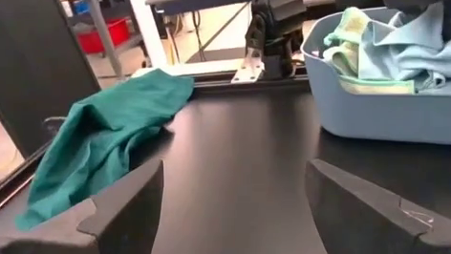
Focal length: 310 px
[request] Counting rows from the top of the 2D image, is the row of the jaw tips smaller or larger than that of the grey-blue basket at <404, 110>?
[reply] larger
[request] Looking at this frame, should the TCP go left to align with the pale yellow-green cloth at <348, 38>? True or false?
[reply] false
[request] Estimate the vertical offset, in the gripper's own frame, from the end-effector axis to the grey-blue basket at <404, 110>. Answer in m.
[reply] down: 0.051
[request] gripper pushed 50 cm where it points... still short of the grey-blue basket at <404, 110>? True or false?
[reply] false
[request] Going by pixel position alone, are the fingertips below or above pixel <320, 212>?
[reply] above
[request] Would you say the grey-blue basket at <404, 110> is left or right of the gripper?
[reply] right
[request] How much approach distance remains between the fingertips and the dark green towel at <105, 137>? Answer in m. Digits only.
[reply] 0.352
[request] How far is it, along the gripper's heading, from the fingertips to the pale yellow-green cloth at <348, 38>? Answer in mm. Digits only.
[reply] 306
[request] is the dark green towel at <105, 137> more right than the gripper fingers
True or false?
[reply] false
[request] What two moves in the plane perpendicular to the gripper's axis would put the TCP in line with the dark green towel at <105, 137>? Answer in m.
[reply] left: 0.172 / down: 0.141
